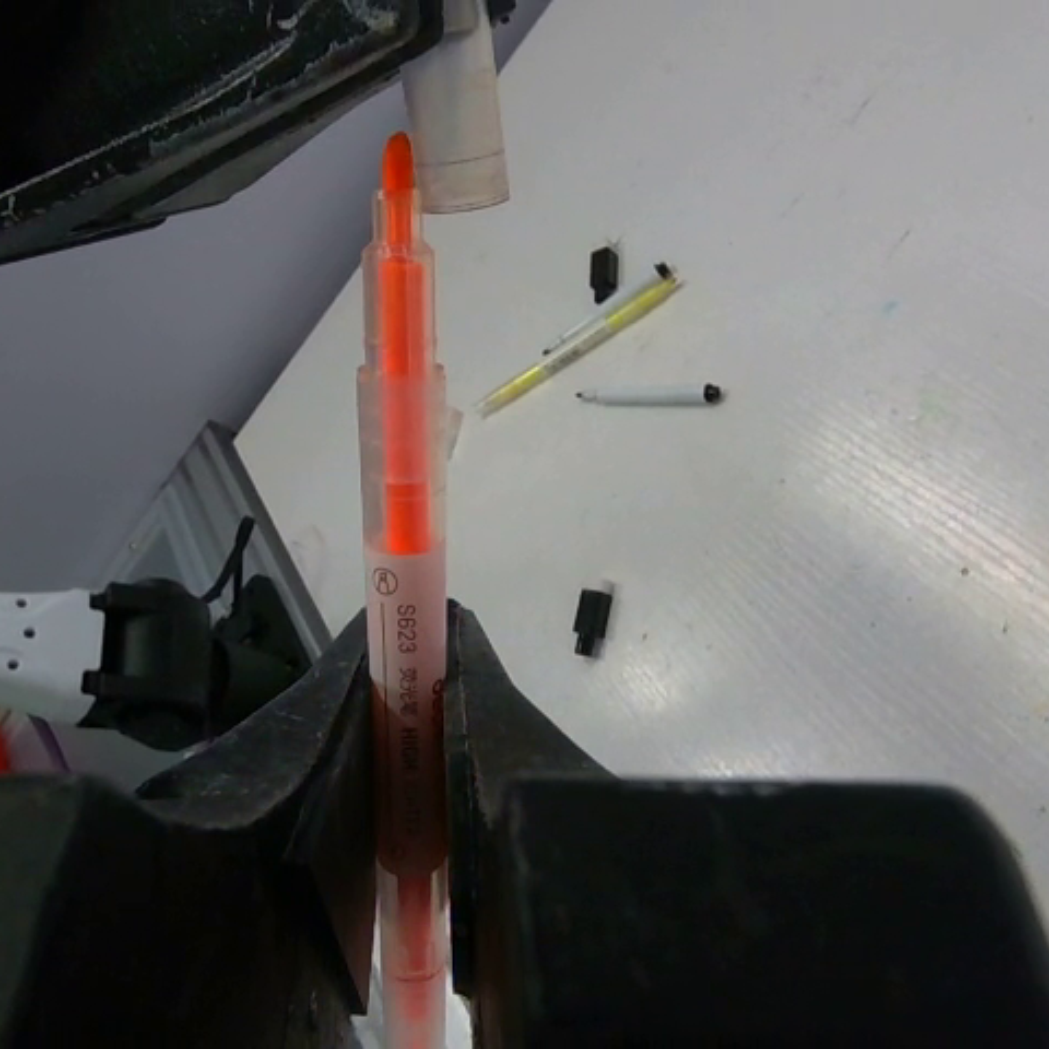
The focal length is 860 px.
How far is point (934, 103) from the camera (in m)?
0.406
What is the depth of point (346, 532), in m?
0.606
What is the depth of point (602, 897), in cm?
3.2
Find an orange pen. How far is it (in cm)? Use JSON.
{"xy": [398, 381], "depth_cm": 9.7}
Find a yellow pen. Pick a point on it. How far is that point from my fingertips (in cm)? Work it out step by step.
Where the fingertips would meet: at (416, 627), depth ≈ 14.9 cm
Yellow pen: at (652, 293), depth ≈ 47.7 cm
Forward = object depth − fingertip depth = 47.7 − 14.9 = 32.8 cm
Right of the fingertips ≈ 11.9 cm
Down from the fingertips ≈ -14.5 cm
Total distance = √(forward² + right² + down²) = √(32.8² + 11.9² + (-14.5)²) = 37.8 cm
